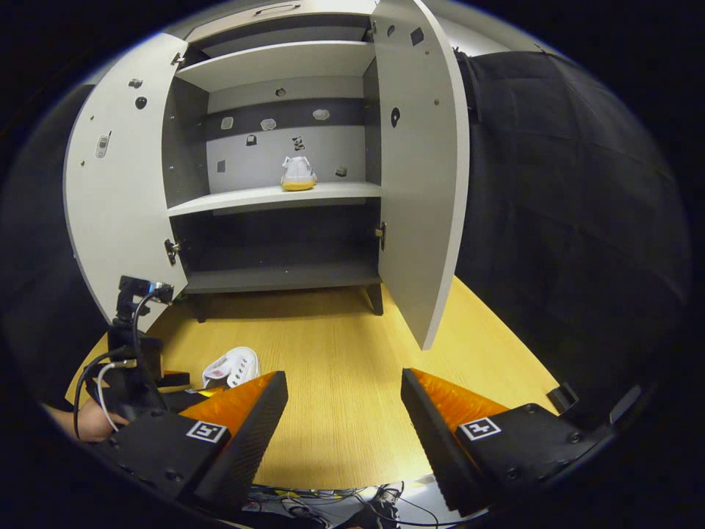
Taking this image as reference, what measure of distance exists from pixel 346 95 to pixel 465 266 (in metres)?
0.987

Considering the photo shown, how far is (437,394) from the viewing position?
0.324 ft

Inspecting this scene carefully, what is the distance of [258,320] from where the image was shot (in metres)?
0.521

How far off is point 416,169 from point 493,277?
0.893 m

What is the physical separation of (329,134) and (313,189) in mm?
302

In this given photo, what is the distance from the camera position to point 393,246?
38.7 centimetres

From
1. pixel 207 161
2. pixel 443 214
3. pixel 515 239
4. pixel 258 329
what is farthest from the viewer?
pixel 515 239

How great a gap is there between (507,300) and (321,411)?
0.933m

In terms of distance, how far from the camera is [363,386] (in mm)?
356

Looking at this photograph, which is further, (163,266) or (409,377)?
(163,266)

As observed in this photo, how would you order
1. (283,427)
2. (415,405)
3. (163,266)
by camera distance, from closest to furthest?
(415,405), (283,427), (163,266)

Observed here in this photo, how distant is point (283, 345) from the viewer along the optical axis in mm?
449

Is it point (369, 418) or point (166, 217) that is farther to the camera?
point (166, 217)

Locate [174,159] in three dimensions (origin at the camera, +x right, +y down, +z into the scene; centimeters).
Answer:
(-42.1, -29.1, 38.2)

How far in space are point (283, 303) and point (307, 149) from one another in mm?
508

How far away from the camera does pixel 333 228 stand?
748 mm

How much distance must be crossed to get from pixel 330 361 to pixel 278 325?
172 mm

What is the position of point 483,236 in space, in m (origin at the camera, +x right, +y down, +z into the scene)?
(0.602, -0.150, 0.947)

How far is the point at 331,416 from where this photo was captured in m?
0.292

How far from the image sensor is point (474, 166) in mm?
904

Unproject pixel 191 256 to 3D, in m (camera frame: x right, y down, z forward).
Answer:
(-0.412, -0.026, 0.496)

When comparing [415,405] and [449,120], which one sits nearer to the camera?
[415,405]

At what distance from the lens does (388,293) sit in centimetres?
63.6
